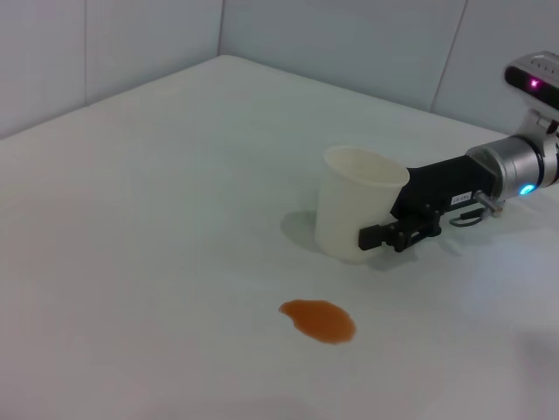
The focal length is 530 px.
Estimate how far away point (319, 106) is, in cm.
80.0
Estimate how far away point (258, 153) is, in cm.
60.7
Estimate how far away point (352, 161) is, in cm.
45.2
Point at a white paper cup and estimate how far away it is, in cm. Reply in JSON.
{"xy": [363, 183], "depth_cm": 41.0}
